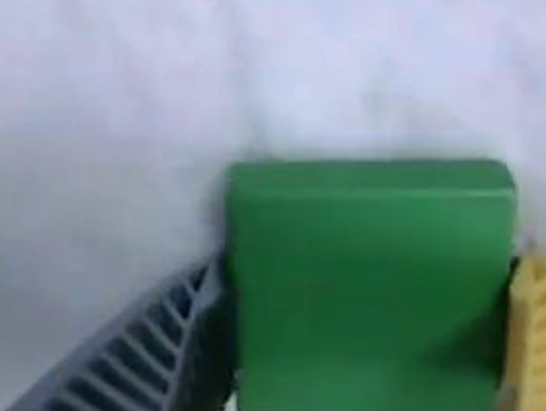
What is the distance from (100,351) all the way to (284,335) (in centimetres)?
2.5

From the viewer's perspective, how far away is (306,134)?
11.3 centimetres

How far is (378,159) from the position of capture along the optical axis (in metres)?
0.113

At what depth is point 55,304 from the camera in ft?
0.416

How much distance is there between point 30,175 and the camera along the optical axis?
0.118 m

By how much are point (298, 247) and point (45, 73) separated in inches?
1.50

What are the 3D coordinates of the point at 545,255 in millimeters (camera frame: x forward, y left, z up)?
(116, -36, -7)

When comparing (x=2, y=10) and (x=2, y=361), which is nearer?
(x=2, y=10)

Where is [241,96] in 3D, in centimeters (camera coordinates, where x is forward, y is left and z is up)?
(11.1, 0.4, 1.4)

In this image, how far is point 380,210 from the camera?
4.16 inches

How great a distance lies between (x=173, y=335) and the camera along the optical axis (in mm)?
109

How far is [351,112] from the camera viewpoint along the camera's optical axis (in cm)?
11.1

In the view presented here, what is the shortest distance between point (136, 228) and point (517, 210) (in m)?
0.051

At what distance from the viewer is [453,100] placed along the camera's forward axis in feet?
0.358

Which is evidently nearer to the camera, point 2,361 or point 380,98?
point 380,98

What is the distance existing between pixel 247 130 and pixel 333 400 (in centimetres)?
3.8

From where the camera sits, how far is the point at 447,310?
0.370ft

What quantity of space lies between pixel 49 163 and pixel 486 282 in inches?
2.29

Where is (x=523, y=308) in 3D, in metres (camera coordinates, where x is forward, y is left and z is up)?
(0.108, -0.031, -0.013)

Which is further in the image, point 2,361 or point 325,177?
point 2,361
